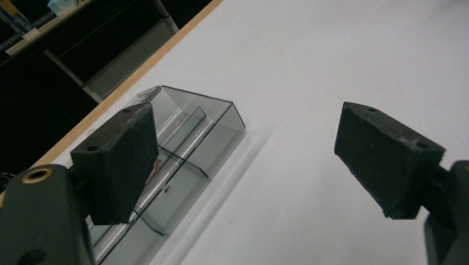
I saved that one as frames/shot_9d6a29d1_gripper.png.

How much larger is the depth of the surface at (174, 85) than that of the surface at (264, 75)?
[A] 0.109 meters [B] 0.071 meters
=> [B] 0.071 meters
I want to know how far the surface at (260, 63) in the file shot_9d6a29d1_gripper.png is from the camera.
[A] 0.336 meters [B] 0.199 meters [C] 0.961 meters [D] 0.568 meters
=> [A] 0.336 meters
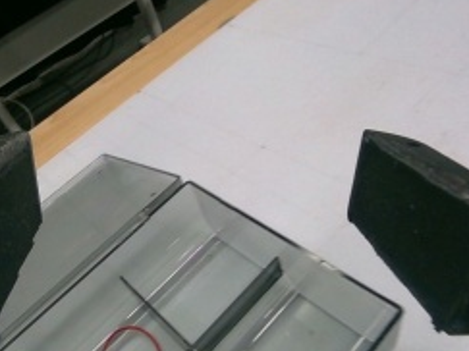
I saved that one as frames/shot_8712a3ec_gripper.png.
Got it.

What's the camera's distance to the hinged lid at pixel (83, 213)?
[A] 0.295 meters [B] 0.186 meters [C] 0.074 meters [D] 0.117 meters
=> [A] 0.295 meters
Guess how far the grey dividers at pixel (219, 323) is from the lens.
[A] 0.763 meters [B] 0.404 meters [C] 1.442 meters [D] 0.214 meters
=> [D] 0.214 meters
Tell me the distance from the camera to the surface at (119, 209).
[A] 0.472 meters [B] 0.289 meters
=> [B] 0.289 meters
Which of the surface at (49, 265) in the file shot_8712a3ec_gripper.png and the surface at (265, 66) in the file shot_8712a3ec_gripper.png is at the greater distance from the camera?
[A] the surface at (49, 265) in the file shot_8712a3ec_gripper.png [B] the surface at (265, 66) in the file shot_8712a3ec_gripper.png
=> [B] the surface at (265, 66) in the file shot_8712a3ec_gripper.png
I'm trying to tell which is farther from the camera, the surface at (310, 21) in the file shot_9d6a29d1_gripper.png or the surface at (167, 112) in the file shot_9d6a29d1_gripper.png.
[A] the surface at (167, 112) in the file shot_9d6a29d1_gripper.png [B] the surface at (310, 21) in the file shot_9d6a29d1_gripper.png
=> [B] the surface at (310, 21) in the file shot_9d6a29d1_gripper.png
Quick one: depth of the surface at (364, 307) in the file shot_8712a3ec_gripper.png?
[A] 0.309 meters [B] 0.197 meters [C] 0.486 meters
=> [B] 0.197 meters
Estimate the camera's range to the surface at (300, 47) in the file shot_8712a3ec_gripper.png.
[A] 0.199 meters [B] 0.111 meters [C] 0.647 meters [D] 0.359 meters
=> [D] 0.359 meters
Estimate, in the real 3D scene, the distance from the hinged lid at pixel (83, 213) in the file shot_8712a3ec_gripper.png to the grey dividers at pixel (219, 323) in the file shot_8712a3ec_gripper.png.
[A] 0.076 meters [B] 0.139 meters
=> [B] 0.139 meters
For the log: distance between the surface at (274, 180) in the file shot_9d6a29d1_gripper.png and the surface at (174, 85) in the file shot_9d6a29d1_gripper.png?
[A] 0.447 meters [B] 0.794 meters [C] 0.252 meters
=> [C] 0.252 meters
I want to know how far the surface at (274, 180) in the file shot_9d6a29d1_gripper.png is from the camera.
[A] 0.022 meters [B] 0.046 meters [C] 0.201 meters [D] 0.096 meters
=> [C] 0.201 meters
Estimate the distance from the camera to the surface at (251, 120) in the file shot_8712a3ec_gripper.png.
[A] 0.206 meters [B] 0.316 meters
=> [B] 0.316 meters
